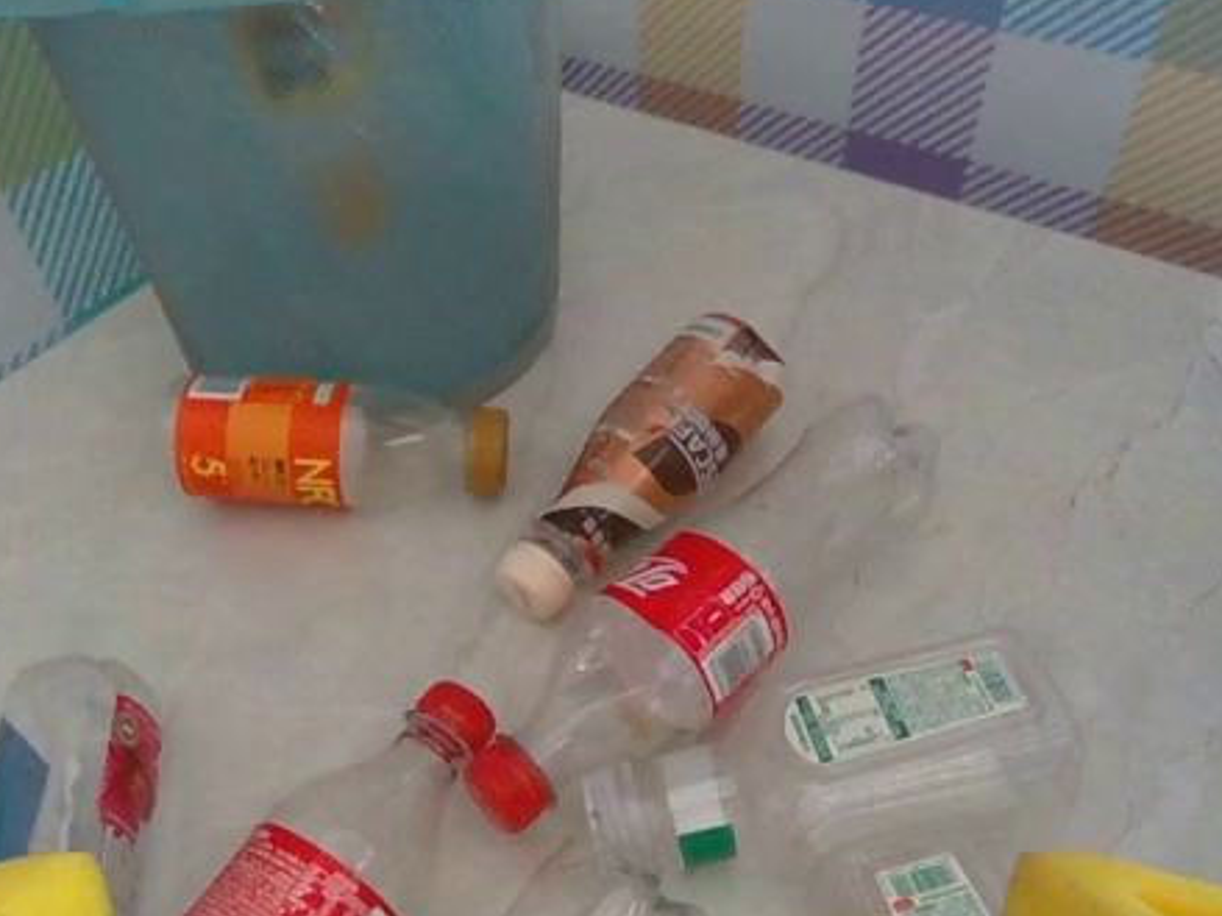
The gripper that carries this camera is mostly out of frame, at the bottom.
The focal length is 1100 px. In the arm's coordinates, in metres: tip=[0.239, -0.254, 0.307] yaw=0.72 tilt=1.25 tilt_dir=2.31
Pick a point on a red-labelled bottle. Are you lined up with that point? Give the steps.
Red-labelled bottle: at (688, 622)
Spot straight below the gripper: below the picture
Gap right in the picture ≈ 0.038 m
Gap up in the picture ≈ 0.210 m
Picture right, in the arm's axes = (cos(yaw), sin(yaw)) = (cos(0.72), sin(0.72)) = (0.752, 0.659)
Picture up, in the arm's axes = (-sin(yaw), cos(yaw)) = (-0.659, 0.752)
Move = gap right × picture right + gap up × picture up = 0.038 × (0.752, 0.659) + 0.210 × (-0.659, 0.752) = (-0.110, 0.183) m
Target = tip + move = (0.239, -0.254) + (-0.110, 0.183) = (0.129, -0.071) m
Distance to move = √((-0.110)² + 0.183²) = 0.214 m
Lined up (within 0.02 m)? 0.214 ≥ 0.02, so no
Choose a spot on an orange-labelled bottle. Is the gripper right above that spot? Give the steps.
Orange-labelled bottle: at (271, 441)
Spot straight below the gripper: below the picture
Gap right in the picture ≈ -0.135 m
Gap up in the picture ≈ 0.326 m
Picture right, in the arm's axes = (cos(yaw), sin(yaw)) = (cos(0.72), sin(0.72)) = (0.752, 0.659)
Picture up, in the arm's axes = (-sin(yaw), cos(yaw)) = (-0.659, 0.752)
Move = gap right × picture right + gap up × picture up = -0.135 × (0.752, 0.659) + 0.326 × (-0.659, 0.752) = (-0.316, 0.156) m
Target = tip + move = (0.239, -0.254) + (-0.316, 0.156) = (-0.077, -0.098) m
Distance to move = √((-0.316)² + 0.156²) = 0.352 m
Lined up (within 0.02 m)? 0.352 ≥ 0.02, so no
